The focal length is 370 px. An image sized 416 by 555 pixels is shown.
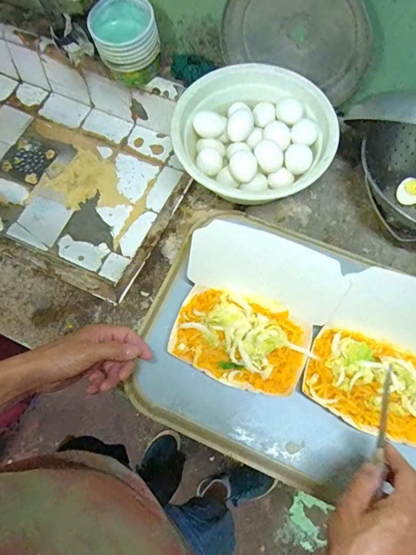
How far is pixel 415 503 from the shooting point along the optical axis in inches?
12.96

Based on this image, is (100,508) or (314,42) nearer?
(100,508)

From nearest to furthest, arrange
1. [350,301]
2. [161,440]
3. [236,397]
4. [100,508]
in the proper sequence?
[100,508]
[350,301]
[236,397]
[161,440]

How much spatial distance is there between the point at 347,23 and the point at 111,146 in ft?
1.651

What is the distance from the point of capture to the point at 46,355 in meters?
0.406

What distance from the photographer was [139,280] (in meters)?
0.583

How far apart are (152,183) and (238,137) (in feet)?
0.750

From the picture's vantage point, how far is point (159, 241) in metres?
0.609

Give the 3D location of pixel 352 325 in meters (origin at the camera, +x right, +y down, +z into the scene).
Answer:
(0.196, 0.065, 0.492)

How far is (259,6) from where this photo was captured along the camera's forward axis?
1.863 ft

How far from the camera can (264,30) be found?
1.974ft

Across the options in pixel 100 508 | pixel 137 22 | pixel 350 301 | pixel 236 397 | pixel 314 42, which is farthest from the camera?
pixel 137 22

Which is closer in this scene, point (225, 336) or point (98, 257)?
point (225, 336)

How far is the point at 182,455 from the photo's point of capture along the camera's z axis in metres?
1.183

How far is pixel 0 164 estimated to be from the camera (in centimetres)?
79.2

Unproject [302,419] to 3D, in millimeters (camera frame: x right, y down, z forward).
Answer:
(126, 189, 481)

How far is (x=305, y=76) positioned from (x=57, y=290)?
549mm

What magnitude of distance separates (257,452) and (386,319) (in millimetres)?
241

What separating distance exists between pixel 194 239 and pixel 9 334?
327 mm

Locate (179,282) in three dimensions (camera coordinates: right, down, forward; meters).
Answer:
(-0.044, 0.008, 0.566)

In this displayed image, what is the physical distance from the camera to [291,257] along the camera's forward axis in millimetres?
465

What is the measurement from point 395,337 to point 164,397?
323 mm
